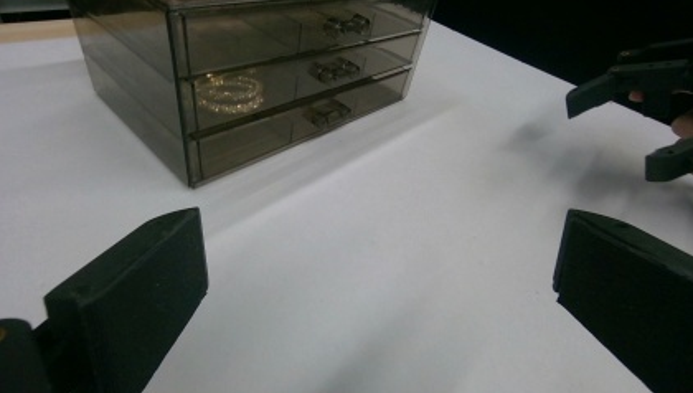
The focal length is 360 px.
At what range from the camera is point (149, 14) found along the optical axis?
16.1 centimetres

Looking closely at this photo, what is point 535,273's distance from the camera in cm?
22.9

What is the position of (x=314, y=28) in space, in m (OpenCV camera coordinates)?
(-0.020, -0.103, 0.219)

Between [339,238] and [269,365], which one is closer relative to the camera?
[269,365]

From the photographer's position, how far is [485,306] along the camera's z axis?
20.3 centimetres

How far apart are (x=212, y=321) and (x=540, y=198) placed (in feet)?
0.851

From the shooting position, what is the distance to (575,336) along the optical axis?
0.200 metres

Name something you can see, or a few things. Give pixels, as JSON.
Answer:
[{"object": "bracelet", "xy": [228, 91]}]

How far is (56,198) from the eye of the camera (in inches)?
7.77

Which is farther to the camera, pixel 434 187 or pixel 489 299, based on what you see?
pixel 434 187

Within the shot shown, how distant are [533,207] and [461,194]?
0.199ft

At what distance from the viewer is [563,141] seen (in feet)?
1.217

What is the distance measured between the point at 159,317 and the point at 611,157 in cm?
43.4

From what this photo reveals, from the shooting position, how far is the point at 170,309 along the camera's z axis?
74 millimetres

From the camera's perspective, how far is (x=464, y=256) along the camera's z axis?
0.227 meters

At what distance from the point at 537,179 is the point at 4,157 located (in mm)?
382

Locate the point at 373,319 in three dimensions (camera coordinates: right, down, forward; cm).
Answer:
(1.4, 6.3, 18.3)

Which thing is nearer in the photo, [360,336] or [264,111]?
[360,336]
